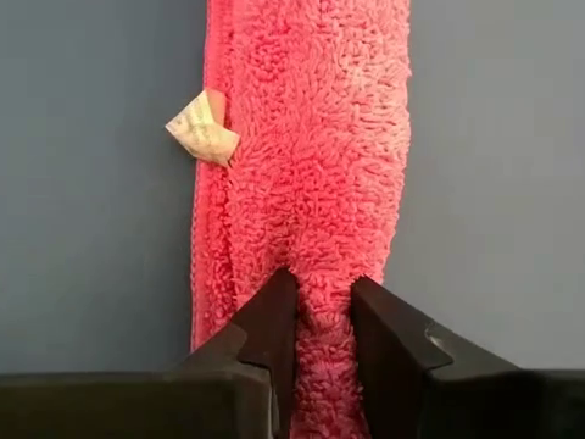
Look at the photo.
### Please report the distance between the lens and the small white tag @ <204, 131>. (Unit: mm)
~109 millimetres

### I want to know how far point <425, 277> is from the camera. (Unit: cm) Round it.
~15 centimetres

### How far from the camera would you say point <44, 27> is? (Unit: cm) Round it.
~10 centimetres

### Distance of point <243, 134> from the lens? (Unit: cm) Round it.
~11 centimetres

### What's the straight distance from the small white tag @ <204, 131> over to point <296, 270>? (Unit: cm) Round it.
~5 centimetres

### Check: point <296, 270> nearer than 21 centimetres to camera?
Yes

